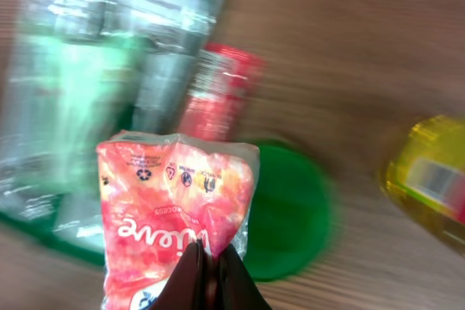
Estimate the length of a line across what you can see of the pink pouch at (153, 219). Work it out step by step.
Real size ≈ 4.9 cm
Edge pixels: (103, 221), (243, 217)
Apparent size = sqrt((243 - 103)^2 + (221 - 217)^2) = 140 px
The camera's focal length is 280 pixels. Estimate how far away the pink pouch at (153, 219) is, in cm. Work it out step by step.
Distance = focal length * real size / apparent size = 280 * 4.9 / 140 = 9.8 cm
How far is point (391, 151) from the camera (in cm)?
18.3
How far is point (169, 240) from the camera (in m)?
0.095
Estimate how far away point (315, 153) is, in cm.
19.4
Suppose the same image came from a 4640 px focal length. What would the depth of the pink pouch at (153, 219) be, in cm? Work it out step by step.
Distance = focal length * real size / apparent size = 4640 * 4.9 / 140 = 162.4 cm
